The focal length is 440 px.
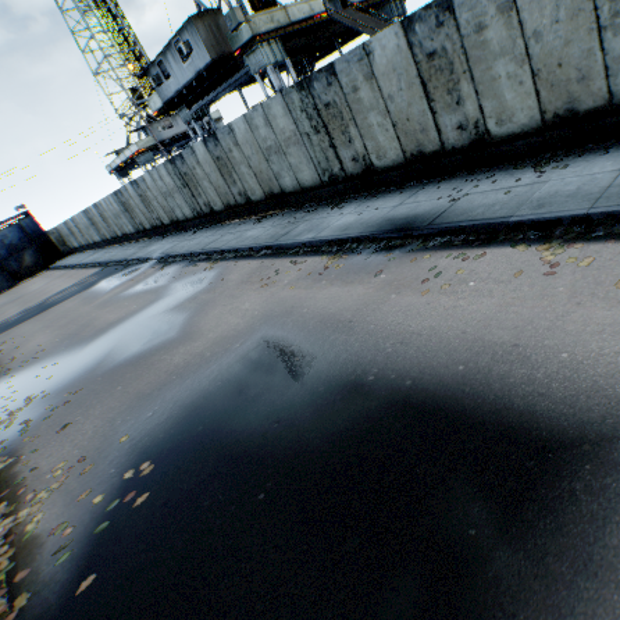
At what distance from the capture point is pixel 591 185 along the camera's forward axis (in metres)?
6.25

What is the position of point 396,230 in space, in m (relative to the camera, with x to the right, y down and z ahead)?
(1.75, -1.59, 8.65)

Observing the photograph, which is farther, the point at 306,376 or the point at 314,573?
the point at 306,376

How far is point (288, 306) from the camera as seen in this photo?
831 cm

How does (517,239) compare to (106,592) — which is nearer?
(106,592)

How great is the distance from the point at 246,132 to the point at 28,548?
44.7ft

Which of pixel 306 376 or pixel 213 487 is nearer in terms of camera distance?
pixel 213 487

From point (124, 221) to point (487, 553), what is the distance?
34278mm

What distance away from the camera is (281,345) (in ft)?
22.8

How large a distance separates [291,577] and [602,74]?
8677mm

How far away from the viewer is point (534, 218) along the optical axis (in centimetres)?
622

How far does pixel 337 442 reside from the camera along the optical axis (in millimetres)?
4366

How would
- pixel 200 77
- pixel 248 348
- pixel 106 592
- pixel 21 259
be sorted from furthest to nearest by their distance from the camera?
pixel 21 259 → pixel 200 77 → pixel 248 348 → pixel 106 592

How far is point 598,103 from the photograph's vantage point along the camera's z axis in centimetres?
729

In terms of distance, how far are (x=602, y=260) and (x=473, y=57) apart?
5.74 m

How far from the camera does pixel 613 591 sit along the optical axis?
221cm

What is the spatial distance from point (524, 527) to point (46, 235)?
60938mm

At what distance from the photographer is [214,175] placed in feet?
63.3

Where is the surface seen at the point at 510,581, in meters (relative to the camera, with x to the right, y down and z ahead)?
(1.20, 1.62, 2.52)

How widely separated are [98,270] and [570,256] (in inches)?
1135

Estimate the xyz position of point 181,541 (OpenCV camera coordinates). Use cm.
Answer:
(-115, 212, 425)

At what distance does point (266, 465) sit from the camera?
461 centimetres

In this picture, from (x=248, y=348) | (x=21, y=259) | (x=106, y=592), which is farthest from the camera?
(x=21, y=259)
